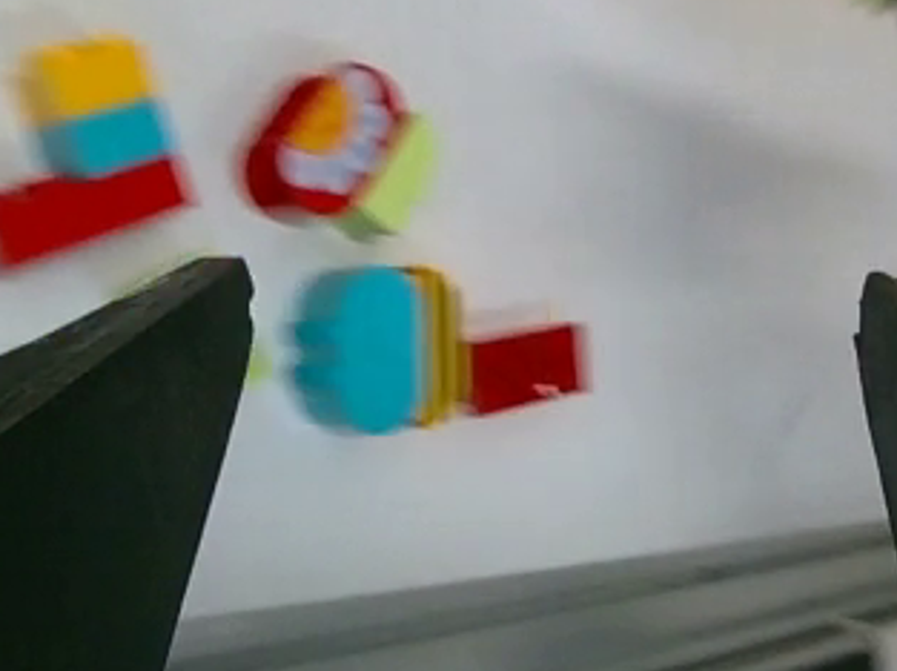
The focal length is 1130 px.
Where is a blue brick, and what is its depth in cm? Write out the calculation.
Pixel: (98, 144)
Edge pixels: (46, 157), (165, 128)
Span in pixels = sqrt((165 - 46)^2 + (157 - 128)^2) = 122 px
Actual span: about 3.7 cm
Distance from the camera = focal length * actual span / span in pixels = 1130 * 3.7 / 122 = 34.3 cm
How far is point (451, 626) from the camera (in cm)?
47.5
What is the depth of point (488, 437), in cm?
49.2
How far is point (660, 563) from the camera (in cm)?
56.8
